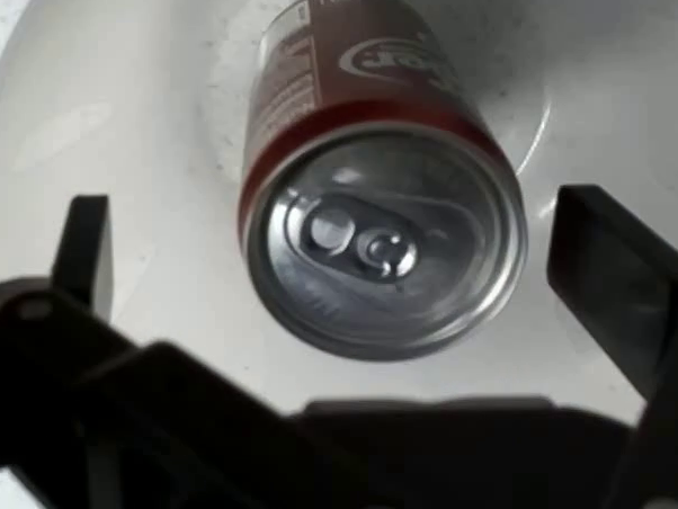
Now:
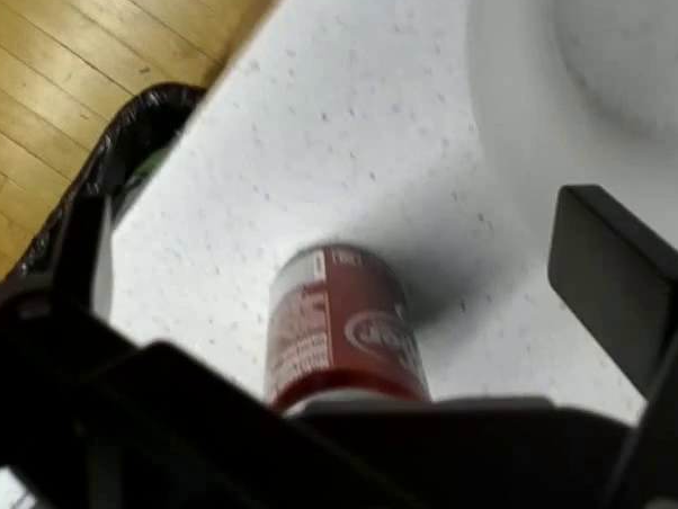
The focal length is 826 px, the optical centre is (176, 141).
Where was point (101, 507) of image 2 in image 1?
on the gripper
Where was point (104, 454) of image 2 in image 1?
on the gripper
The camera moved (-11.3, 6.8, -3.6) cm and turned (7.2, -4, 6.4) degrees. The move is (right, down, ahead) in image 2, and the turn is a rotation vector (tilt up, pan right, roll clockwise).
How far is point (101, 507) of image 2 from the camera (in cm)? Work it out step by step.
Same point in image 1: it moves with the camera, so can't triangulate
Estimated depth ~ 10.1 cm
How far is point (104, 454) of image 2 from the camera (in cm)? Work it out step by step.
Same point in image 1: it moves with the camera, so can't triangulate
Estimated depth ~ 9.7 cm
